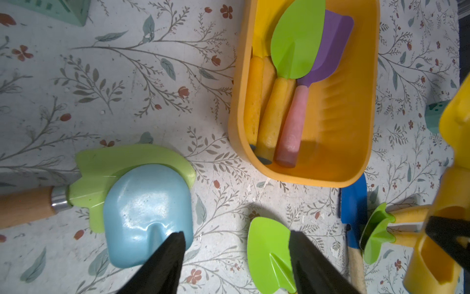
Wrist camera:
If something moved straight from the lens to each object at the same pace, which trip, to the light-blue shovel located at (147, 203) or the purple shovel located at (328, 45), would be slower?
the purple shovel
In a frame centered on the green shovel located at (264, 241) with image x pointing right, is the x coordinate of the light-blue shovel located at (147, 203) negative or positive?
negative
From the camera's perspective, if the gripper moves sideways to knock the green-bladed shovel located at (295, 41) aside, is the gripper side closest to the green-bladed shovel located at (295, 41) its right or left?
right
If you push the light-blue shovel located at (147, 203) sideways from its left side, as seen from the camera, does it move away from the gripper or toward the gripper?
toward the gripper
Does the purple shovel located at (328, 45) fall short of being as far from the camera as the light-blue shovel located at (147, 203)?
no
